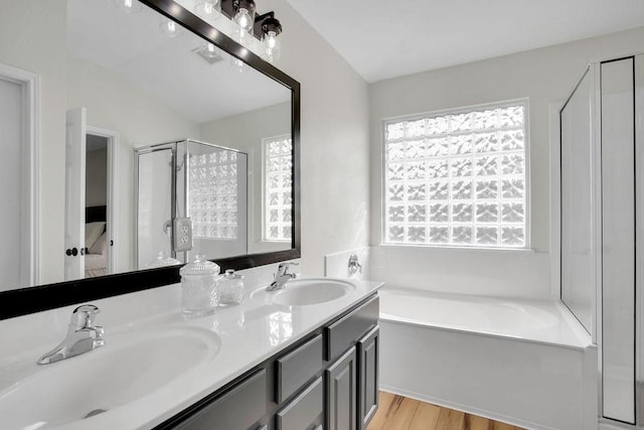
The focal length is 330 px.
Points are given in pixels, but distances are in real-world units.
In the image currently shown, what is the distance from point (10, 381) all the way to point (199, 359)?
0.38 meters

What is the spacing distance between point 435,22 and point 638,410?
2491 millimetres

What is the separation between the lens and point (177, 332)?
0.96m

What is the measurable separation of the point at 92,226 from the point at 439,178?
269 centimetres

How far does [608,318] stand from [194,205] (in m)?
2.13

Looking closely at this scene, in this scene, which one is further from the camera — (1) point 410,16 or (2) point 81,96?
(1) point 410,16

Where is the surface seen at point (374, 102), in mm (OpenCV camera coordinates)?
(521, -1112, 3227)

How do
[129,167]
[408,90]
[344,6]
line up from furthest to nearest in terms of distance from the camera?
[408,90], [344,6], [129,167]

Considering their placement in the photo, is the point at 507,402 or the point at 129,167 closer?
the point at 129,167

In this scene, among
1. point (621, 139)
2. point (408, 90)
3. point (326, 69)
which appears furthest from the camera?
point (408, 90)

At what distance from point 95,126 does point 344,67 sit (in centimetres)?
213

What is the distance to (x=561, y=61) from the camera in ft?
8.29

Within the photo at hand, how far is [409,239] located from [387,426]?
64.5 inches

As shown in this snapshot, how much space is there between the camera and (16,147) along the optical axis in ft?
2.74

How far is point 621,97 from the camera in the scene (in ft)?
5.49

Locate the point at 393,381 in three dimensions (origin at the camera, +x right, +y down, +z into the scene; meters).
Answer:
(0.48, 1.11, 2.18)

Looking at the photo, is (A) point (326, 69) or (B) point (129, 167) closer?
(B) point (129, 167)

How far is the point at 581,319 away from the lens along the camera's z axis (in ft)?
6.47

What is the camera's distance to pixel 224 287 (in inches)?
51.1

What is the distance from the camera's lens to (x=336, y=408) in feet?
4.23

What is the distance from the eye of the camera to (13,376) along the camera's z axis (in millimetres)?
714

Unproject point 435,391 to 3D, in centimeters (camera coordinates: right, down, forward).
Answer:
(72, 111, 207)

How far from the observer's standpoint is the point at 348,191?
276 centimetres
